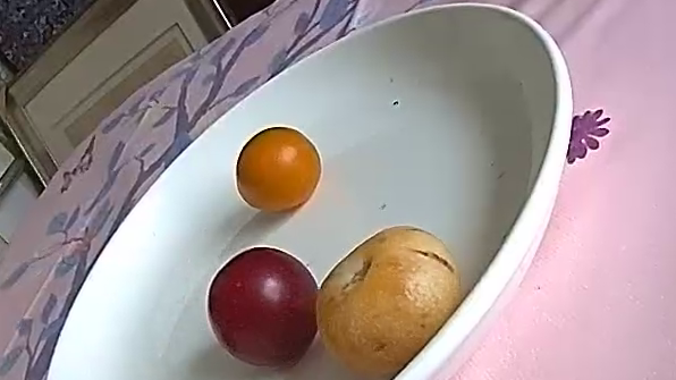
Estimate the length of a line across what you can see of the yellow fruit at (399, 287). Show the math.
Actual size ~ 4.3 cm
Edges: (332, 354), (443, 244)
Apparent size = sqrt((443 - 332)**2 + (354 - 244)**2) = 156 px
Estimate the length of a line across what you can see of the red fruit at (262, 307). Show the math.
Actual size ~ 4.1 cm
Edges: (262, 246), (262, 366)
Apparent size = 366 - 246 = 120 px
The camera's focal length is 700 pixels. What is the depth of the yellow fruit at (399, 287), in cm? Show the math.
Distance from the camera = focal length * actual size / apparent size = 700 * 4.3 / 156 = 19.3 cm
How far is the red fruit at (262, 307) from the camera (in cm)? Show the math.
Distance from the camera = focal length * actual size / apparent size = 700 * 4.1 / 120 = 23.9 cm
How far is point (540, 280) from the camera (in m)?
0.208
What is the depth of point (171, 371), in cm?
28.5
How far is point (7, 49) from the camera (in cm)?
141.2
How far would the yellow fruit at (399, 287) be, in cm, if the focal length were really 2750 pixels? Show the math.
Distance from the camera = focal length * actual size / apparent size = 2750 * 4.3 / 156 = 75.8 cm
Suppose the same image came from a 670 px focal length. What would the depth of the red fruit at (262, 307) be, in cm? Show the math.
Distance from the camera = focal length * actual size / apparent size = 670 * 4.1 / 120 = 22.9 cm
